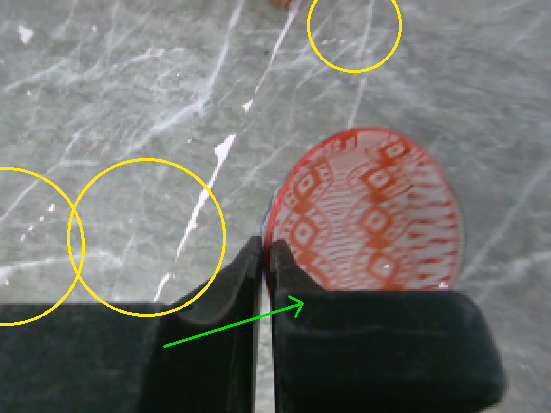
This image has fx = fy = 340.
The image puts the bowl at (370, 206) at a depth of 19.8cm.
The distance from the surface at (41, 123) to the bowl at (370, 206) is 24.8cm.
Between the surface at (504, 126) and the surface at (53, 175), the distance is 34.0cm.
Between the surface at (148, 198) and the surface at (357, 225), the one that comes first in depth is the surface at (357, 225).
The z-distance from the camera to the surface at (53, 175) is 25.2cm.
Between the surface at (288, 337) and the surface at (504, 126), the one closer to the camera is the surface at (288, 337).
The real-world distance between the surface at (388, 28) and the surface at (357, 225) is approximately 16.0cm.
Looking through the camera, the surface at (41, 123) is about 25.4cm away.
